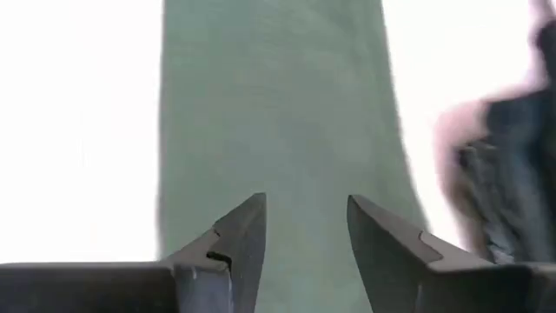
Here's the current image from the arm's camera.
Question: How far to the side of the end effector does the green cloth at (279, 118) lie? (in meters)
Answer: Left 0.011 m.

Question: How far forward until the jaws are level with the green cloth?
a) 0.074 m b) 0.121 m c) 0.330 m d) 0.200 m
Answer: b

